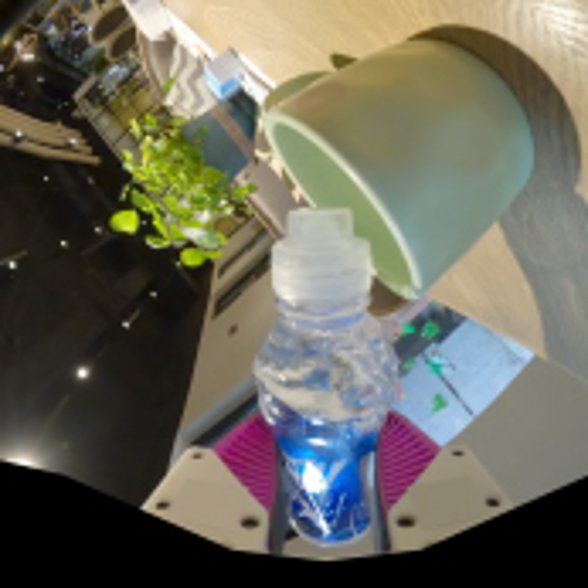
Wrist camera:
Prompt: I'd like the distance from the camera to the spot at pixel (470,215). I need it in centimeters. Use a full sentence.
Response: Judging by eye, the spot at pixel (470,215) is 8.4 cm from the camera.

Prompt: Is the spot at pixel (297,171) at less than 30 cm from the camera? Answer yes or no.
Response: Yes.

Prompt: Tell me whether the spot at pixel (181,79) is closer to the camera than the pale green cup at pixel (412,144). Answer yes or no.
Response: No.

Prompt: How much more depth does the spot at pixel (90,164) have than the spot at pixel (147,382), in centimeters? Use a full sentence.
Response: From the viewpoint, the spot at pixel (90,164) is farther than the spot at pixel (147,382) by approximately 155.4 cm.

